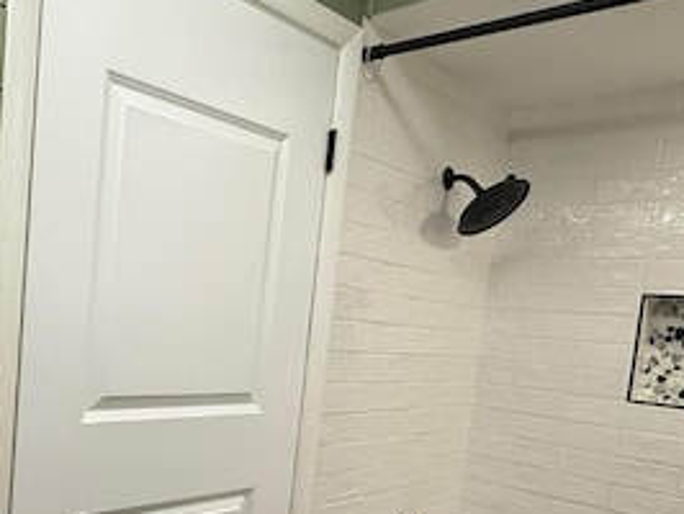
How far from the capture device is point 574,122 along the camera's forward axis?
2.37 metres

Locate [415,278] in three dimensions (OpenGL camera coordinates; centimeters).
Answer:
(18, -8, -206)

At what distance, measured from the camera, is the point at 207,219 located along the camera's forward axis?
1.41 m

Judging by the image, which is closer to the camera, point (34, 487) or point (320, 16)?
point (34, 487)

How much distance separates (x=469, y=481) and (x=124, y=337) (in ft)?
4.88

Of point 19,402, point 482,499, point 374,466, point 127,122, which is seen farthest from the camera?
point 482,499

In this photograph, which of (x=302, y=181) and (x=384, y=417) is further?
(x=384, y=417)

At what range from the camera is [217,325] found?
1.42 metres

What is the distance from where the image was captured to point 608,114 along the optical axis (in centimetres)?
232

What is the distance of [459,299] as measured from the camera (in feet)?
7.45

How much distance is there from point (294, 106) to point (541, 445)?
51.1 inches

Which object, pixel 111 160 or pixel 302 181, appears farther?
pixel 302 181

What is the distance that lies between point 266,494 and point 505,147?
1405mm

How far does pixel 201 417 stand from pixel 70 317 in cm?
38

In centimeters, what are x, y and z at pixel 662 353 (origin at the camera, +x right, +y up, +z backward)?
(85, -29, -217)

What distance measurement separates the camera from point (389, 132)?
1941mm

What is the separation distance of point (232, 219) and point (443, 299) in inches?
36.1

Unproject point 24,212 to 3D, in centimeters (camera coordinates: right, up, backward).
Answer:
(-51, 8, -108)

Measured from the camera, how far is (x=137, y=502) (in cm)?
126

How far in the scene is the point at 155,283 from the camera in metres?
1.30

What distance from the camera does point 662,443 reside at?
2.07 m

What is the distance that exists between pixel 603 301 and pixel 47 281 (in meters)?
1.65

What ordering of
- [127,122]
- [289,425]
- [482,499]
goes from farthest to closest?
[482,499]
[289,425]
[127,122]
